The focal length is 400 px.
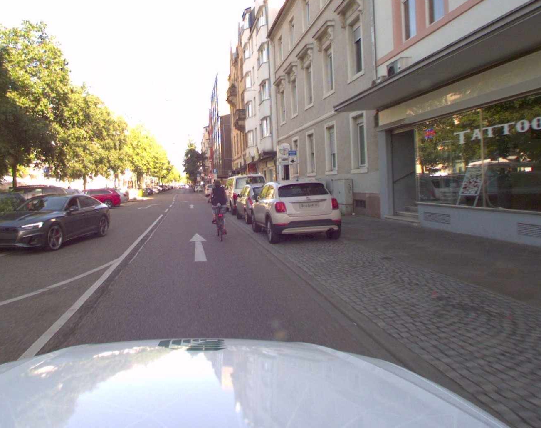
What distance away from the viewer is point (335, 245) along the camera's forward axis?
9.57 m

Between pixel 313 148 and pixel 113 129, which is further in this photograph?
pixel 113 129

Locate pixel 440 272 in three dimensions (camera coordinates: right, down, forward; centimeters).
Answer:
(247, 85, 687)

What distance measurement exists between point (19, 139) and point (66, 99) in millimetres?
6195

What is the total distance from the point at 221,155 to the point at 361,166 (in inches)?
2391

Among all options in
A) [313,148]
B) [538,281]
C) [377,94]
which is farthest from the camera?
[313,148]

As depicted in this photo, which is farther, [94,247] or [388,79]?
[388,79]

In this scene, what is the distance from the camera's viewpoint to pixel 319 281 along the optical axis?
651 centimetres

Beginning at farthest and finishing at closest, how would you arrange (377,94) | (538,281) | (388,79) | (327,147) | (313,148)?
(313,148), (327,147), (377,94), (388,79), (538,281)

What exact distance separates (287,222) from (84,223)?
5.54 meters

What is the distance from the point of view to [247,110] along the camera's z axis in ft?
134

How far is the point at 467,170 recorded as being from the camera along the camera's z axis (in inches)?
431

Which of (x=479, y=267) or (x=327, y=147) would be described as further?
(x=327, y=147)

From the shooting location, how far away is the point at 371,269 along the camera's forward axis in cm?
716

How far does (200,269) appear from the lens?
742cm

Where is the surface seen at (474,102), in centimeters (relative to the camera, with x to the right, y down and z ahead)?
(429, -244, 979)

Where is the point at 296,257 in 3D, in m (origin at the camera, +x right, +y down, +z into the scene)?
(0.43, 0.84, 8.48)

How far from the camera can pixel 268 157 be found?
104ft

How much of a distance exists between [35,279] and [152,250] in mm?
3305

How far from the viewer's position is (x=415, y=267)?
717 cm

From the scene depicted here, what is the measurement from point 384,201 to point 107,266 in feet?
32.2

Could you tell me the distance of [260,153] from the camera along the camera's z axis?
101 feet

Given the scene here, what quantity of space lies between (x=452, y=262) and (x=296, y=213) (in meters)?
3.57
